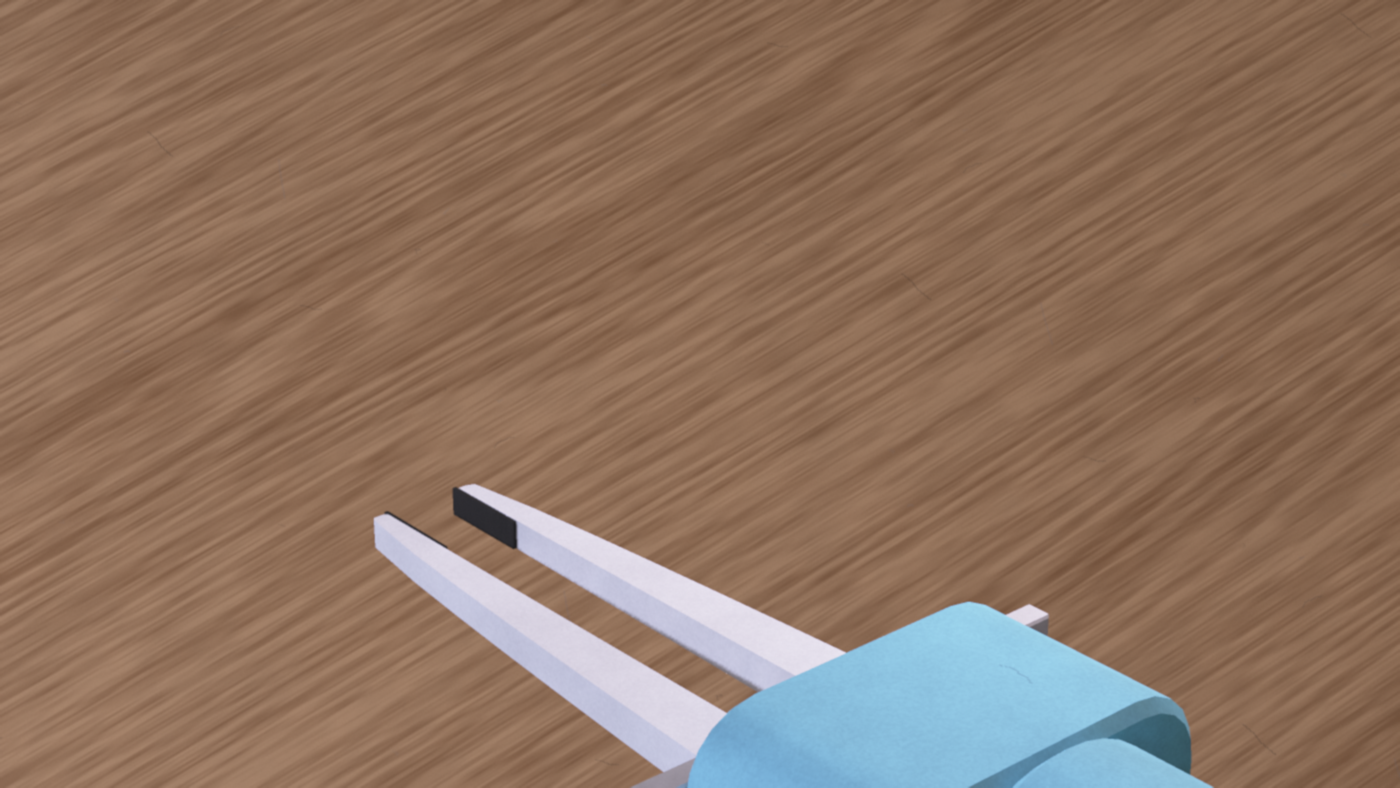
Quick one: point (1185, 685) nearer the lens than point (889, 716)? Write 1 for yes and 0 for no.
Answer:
0
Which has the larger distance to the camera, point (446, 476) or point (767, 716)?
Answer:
point (446, 476)
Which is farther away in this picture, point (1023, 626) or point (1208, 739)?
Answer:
point (1208, 739)
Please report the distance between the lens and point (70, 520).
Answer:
5.5 ft
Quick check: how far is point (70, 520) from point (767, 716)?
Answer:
4.2 ft
